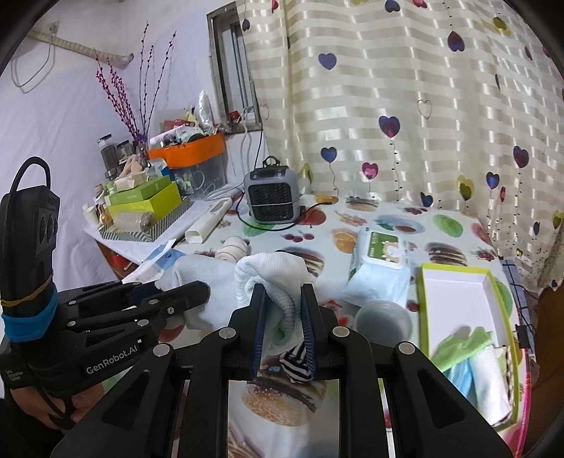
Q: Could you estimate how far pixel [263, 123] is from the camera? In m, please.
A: 0.589 m
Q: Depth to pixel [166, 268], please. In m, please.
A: 0.325 m
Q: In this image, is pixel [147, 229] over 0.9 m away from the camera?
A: no
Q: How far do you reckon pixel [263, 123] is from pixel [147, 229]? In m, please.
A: 0.460 m
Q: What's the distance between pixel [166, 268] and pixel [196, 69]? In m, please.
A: 0.758 m
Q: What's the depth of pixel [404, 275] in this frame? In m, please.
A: 0.254 m
